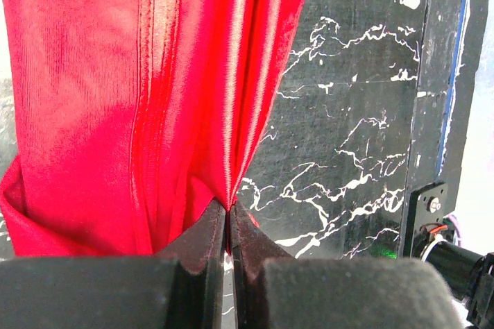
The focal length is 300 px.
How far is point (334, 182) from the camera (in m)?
0.27
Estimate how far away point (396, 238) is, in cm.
35.4
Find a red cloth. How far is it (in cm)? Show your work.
Position in the image: (146, 76)
Endpoints: (16, 127), (263, 127)
Span in pixels = 263 - 16 = 247 px
Real span ~ 11.5 cm
Depth = focal length * real span / span in pixels = 300 * 11.5 / 247 = 14.0 cm
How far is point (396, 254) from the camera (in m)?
0.36
